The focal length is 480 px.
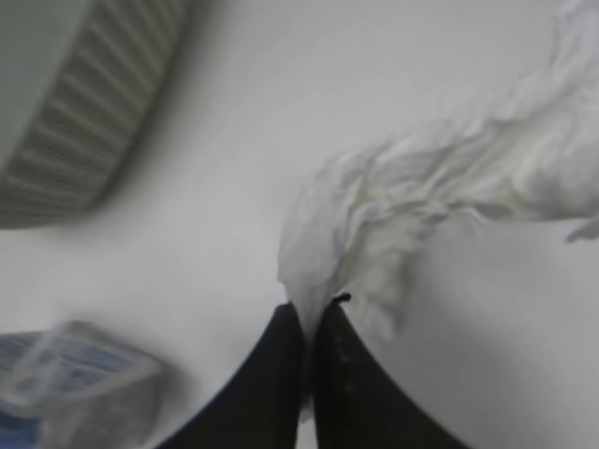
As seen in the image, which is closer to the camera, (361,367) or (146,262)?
(361,367)

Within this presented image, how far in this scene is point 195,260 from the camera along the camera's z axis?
259mm

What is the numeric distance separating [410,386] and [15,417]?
0.547 feet

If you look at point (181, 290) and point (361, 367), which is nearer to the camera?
point (361, 367)

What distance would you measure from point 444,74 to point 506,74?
3.3cm

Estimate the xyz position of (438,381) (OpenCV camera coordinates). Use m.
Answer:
(0.068, 0.076, 0.240)

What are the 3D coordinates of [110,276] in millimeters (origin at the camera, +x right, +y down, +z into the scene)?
(-101, 28, 262)

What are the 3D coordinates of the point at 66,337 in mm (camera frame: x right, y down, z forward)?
(-109, 53, 230)

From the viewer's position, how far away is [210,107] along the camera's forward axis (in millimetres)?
273

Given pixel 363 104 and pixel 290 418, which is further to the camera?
pixel 363 104

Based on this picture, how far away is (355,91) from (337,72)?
0.049 feet

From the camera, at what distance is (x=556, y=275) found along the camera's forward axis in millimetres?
244

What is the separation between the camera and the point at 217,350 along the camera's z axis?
250 millimetres

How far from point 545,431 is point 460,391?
0.04 m

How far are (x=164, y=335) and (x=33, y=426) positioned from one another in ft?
0.33

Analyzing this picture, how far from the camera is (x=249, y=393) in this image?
3.15 inches

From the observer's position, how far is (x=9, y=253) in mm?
268

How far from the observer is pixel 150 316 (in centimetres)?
25.6

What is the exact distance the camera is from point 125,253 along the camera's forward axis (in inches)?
10.35

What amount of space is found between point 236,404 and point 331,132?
207mm

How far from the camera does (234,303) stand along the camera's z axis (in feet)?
0.83
